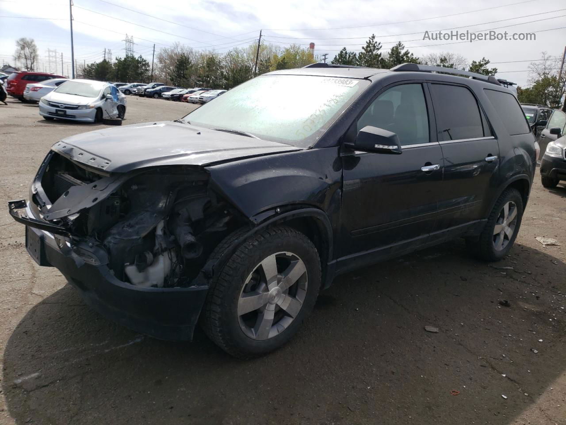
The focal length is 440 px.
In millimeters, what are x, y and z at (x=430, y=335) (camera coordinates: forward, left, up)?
(3332, -1112, -922)

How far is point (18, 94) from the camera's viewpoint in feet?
78.7

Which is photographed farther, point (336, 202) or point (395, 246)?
point (395, 246)

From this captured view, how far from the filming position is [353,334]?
3.23 m

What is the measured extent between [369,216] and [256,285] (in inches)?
40.6

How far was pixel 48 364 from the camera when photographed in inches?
102

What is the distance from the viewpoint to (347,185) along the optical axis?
3.04m

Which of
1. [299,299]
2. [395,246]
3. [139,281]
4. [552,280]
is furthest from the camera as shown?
[552,280]

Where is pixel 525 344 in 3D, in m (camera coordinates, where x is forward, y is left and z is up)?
(3.34, -1.83, -0.99)

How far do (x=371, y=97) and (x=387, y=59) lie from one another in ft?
144

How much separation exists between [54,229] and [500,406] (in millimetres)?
2741

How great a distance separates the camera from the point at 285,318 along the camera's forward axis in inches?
115

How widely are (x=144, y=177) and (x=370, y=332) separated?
1.94 metres

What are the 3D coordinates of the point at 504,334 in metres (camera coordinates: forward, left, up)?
(3.45, -1.72, -0.95)

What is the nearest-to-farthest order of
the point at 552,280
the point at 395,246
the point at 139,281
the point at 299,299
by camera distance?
the point at 139,281 → the point at 299,299 → the point at 395,246 → the point at 552,280

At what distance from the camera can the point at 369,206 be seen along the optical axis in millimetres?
3215

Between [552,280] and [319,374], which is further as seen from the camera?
[552,280]

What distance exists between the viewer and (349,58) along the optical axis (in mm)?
48219

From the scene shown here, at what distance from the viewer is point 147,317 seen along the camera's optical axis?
7.82ft

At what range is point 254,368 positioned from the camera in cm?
276

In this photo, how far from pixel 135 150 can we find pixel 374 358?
2.03 metres

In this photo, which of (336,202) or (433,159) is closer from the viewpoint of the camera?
(336,202)

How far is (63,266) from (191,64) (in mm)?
80354
